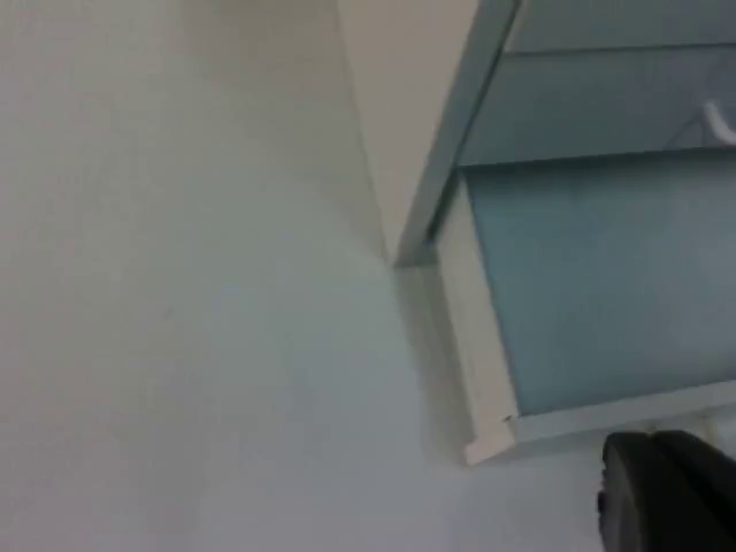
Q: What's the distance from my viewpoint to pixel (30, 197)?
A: 43.6 centimeters
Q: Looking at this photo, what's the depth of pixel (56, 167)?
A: 44.9 centimeters
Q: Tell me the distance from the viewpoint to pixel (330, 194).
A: 46.6 centimeters
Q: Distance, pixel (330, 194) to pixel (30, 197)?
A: 18.4 centimeters
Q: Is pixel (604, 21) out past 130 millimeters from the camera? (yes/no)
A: yes
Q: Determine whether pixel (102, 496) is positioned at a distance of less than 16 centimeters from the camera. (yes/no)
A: no
